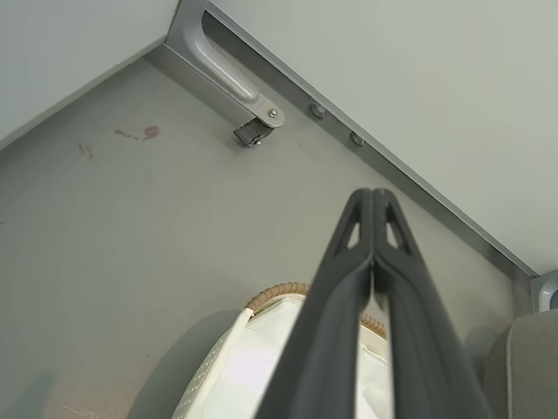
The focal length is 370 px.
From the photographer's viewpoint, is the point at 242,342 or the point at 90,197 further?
the point at 90,197

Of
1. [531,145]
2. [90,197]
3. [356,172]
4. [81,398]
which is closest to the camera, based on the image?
[81,398]

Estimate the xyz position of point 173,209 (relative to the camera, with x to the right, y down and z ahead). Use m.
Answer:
(-0.139, -0.001, 0.546)

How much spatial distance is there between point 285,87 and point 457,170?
0.383 m

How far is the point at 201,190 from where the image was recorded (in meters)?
0.576

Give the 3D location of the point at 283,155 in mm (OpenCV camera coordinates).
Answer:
(10, -97, 677)

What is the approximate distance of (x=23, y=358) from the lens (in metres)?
0.416

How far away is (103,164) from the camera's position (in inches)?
20.87

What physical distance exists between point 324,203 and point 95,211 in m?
0.346

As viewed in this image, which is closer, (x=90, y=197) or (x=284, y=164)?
(x=90, y=197)

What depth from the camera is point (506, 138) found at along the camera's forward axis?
579mm

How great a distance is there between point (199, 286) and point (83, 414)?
171 mm

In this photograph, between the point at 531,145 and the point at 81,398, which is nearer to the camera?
the point at 81,398

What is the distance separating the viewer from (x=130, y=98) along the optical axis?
0.587 meters

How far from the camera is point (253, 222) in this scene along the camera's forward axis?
1.944 feet

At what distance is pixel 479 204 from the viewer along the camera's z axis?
708 mm

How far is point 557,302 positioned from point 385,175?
0.529m

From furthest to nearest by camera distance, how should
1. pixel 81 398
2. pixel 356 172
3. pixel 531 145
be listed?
1. pixel 356 172
2. pixel 531 145
3. pixel 81 398

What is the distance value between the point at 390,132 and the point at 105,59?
1.513ft

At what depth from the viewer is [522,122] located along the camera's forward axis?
0.547 metres

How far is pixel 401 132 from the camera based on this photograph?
66.0cm

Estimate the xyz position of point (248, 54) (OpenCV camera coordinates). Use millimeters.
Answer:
(-57, -298, 717)

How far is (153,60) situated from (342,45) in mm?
306
